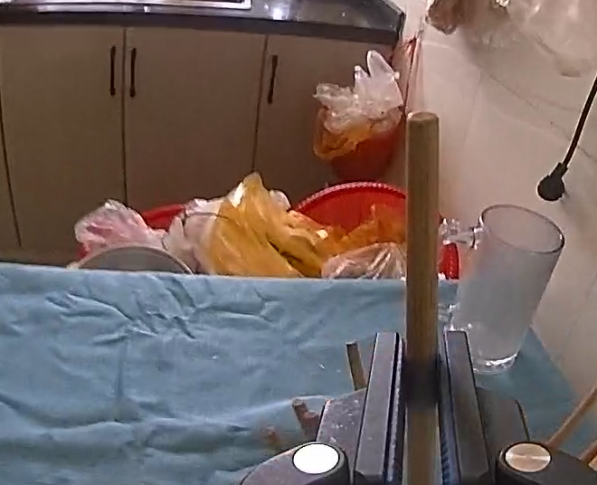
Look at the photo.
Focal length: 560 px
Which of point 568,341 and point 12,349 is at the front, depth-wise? point 12,349
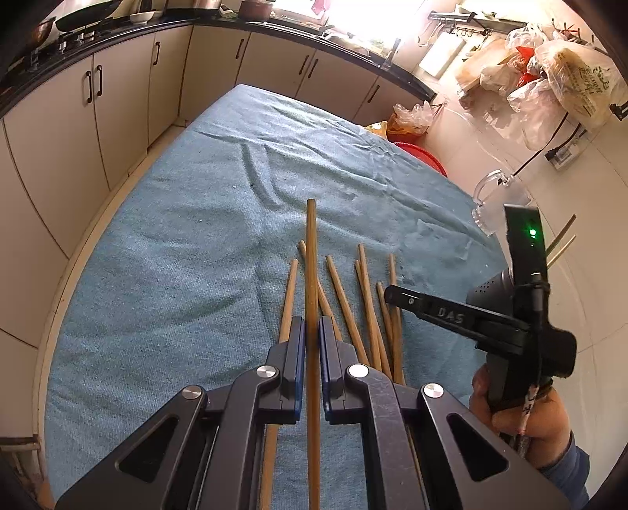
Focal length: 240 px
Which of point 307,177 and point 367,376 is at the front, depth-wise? point 367,376
